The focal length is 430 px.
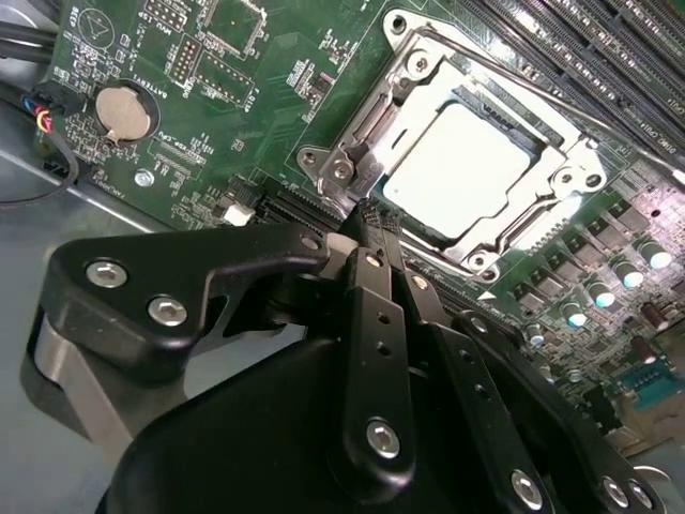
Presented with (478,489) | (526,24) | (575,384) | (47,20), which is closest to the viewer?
(478,489)

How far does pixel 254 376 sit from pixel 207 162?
0.12 metres

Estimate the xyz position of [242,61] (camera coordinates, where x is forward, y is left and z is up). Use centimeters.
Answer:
(14.7, 3.4, 6.7)

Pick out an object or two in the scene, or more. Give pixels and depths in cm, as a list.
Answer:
- coin battery [121,112]: 15.4 cm
- silver cpu cover [423,95]: 14.2 cm

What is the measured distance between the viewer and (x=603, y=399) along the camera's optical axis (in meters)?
0.22

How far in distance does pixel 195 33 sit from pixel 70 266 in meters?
0.11

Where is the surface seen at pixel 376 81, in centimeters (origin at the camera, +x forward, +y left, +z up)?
(14.6, -1.2, 6.0)

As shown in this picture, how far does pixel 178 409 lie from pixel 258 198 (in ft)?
0.36

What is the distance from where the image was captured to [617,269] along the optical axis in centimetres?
18.1

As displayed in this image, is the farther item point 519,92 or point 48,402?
point 519,92

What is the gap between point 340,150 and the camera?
15.6 cm

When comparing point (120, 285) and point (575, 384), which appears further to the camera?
point (575, 384)

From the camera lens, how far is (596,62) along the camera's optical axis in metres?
0.14

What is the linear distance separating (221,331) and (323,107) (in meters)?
0.09

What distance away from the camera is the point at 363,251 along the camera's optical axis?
4.86 inches

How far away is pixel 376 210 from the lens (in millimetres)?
157

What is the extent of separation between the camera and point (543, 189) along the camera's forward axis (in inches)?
6.40

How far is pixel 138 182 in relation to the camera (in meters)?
0.17
